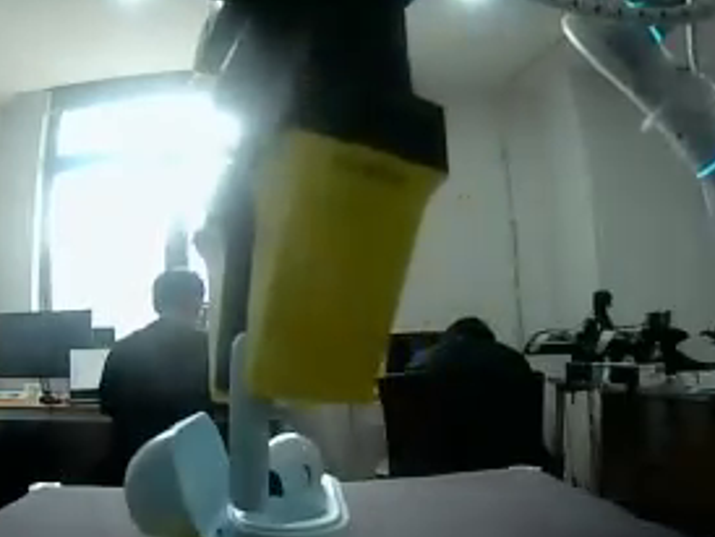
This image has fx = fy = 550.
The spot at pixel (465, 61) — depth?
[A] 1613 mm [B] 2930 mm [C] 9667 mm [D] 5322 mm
B
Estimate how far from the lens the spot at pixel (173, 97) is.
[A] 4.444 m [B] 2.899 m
B
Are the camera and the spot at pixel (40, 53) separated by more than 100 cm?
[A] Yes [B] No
A
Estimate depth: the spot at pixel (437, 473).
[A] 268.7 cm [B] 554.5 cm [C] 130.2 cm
C
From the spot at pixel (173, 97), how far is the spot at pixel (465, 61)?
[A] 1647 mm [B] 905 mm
A
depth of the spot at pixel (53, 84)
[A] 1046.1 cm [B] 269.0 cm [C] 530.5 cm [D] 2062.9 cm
B
